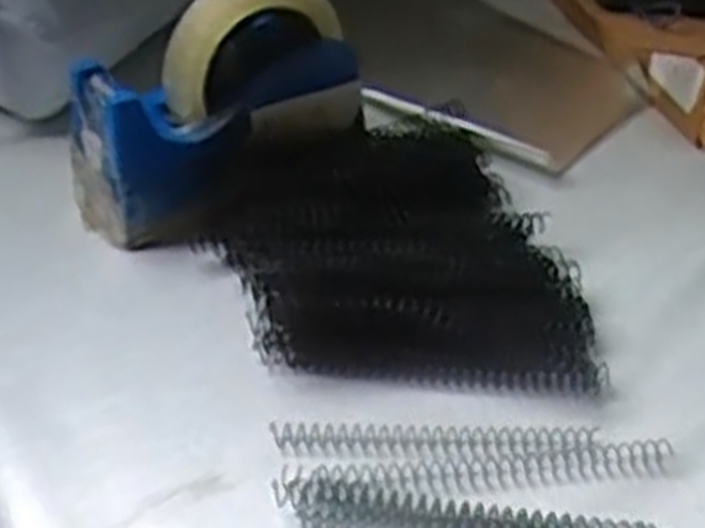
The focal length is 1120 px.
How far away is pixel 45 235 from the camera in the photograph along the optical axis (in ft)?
2.075

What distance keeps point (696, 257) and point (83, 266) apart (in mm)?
341

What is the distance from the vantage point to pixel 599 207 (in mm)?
665

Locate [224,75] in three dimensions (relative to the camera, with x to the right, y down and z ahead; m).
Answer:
(-0.068, -0.101, 0.620)

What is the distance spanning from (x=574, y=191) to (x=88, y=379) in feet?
0.999

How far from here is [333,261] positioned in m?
0.555

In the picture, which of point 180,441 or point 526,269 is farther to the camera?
point 526,269

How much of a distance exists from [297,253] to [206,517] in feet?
0.467

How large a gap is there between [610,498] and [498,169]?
0.234 metres

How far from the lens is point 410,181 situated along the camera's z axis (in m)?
0.634

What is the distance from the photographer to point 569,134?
2.348 ft

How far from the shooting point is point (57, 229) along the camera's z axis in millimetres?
634

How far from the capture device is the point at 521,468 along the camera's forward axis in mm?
510

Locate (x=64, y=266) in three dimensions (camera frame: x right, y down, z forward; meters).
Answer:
(-0.151, 0.002, 0.614)

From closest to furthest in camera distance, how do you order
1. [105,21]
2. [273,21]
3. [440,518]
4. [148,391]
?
1. [440,518]
2. [148,391]
3. [273,21]
4. [105,21]

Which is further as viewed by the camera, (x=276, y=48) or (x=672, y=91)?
(x=672, y=91)

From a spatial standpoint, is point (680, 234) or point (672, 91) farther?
point (672, 91)

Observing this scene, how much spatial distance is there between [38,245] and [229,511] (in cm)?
21.3

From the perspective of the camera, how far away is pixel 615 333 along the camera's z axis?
0.581 meters

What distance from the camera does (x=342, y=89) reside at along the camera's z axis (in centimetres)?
65.3

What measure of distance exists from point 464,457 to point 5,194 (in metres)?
0.314

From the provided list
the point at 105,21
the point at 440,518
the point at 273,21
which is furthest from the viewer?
the point at 105,21

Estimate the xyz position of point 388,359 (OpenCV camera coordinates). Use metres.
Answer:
(0.018, 0.047, 0.550)
